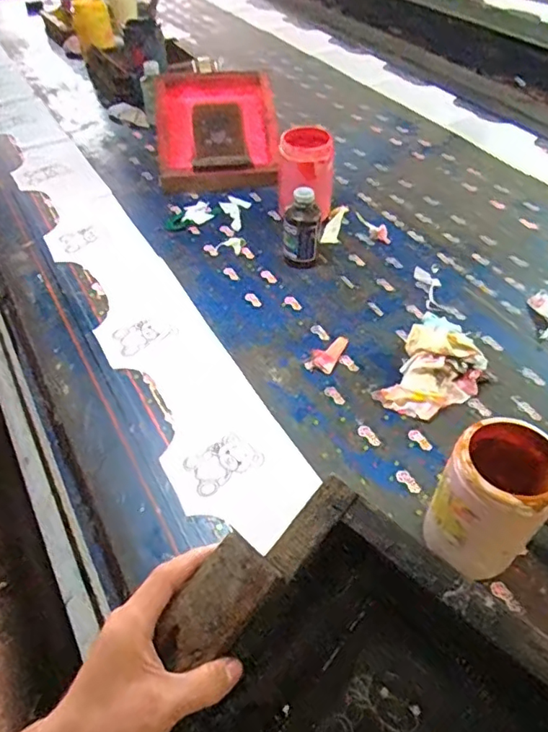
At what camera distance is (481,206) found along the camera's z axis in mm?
1029

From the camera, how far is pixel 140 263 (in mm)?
908

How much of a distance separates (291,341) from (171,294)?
0.208 metres

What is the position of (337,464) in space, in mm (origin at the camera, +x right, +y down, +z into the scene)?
(77, 120, 662)

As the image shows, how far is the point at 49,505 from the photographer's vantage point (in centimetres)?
65.8

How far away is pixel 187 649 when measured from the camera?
345 mm

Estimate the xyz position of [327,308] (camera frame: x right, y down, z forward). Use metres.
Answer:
(0.084, -0.090, 0.849)

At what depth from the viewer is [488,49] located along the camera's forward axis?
193.6cm

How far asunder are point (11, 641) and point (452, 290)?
4.334 feet

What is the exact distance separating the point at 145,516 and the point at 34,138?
3.258ft

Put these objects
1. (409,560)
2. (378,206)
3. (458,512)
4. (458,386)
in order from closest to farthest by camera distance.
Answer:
(409,560) < (458,512) < (458,386) < (378,206)

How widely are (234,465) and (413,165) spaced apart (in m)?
0.795

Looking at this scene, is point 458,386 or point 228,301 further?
point 228,301

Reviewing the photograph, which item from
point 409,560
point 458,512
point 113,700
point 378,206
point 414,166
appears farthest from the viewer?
point 414,166

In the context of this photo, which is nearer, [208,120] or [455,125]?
[208,120]

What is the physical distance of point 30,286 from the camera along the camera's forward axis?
0.892m

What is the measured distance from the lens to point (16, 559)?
1.477m

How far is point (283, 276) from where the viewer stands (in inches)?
35.31

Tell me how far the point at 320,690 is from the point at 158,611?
0.428ft

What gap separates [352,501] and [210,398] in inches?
15.02

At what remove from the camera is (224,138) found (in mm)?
1095

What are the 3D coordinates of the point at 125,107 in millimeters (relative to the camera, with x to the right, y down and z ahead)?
(-366, -637, 1341)

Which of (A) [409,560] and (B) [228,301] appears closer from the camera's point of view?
(A) [409,560]
